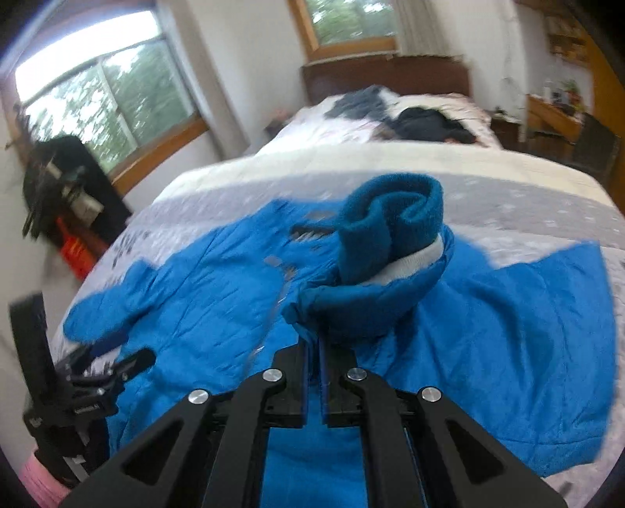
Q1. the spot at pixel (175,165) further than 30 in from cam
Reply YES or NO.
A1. YES.

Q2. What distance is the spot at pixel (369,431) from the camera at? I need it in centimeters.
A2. 5 cm from the camera.

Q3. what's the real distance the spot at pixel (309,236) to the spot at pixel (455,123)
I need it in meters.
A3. About 0.68 m.

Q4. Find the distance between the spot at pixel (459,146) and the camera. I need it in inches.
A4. I'd say 16 in.

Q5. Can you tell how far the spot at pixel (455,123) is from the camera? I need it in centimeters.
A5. The depth is 58 cm.

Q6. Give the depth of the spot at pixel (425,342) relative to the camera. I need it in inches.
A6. Close to 6 in.

